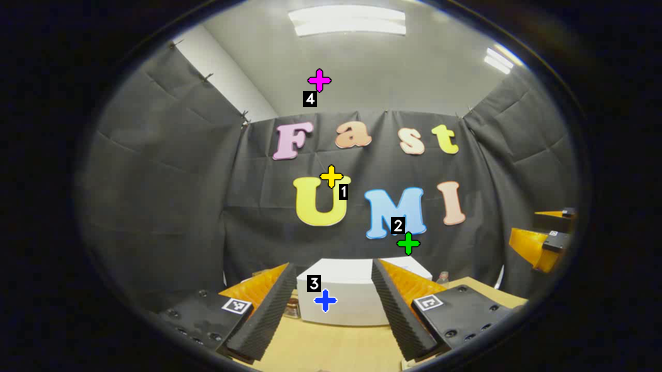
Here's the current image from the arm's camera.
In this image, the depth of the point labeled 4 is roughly 215.7 centimeters.
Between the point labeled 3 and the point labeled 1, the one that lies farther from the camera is the point labeled 1.
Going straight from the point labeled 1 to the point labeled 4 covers 223.9 centimeters.
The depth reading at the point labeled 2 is 81.2 centimeters.
